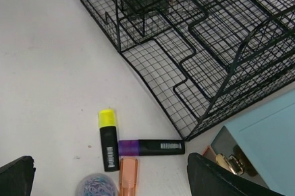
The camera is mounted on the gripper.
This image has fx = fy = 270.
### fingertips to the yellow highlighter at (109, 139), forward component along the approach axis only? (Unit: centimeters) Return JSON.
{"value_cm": 17.8}

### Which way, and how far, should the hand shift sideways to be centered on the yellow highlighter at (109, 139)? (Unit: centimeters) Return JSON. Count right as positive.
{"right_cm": -1.0}

